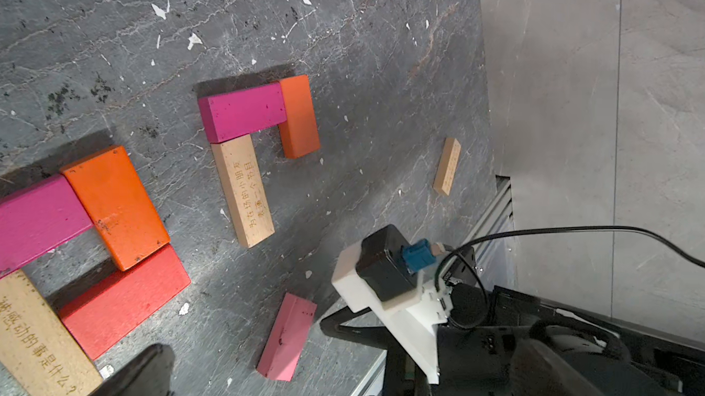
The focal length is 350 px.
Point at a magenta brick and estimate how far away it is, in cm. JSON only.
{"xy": [242, 112], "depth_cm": 24.0}
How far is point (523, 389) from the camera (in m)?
0.09
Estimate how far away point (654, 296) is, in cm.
62.6
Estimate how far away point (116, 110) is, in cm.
19.7
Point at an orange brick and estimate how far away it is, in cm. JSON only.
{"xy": [102, 177], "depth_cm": 18.1}
